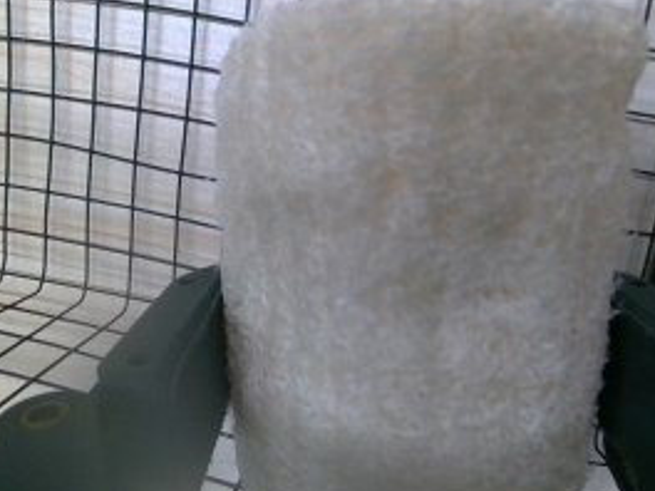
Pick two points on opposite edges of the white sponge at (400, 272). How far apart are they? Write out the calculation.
Physical size ≈ 5.3 cm
Edges: (222, 272), (611, 272)
Apparent size = 611 - 222 = 389 px
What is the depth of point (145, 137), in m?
0.14
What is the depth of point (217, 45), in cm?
13.5
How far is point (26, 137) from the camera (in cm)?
14.9
